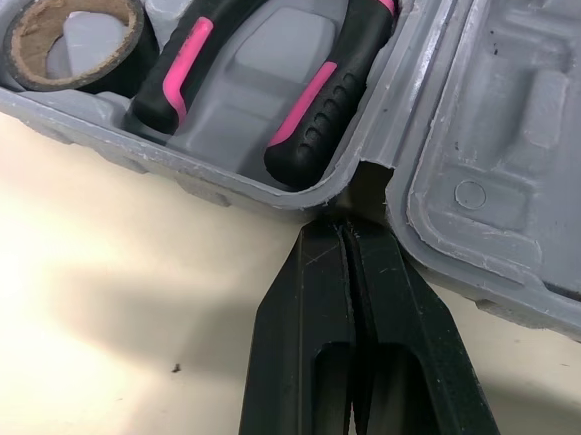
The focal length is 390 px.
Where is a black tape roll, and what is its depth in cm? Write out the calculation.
Position in the image: (74, 36)
Opposite edges: (6, 32), (156, 42)
Size in pixels = sqrt((156 - 6)^2 + (42 - 32)^2) = 150 px
Actual size: about 4.0 cm
Distance from the camera = focal length * actual size / size in pixels = 390 * 4.0 / 150 = 10.4 cm
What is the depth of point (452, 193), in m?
0.092
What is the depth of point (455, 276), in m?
0.073
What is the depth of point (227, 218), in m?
0.099
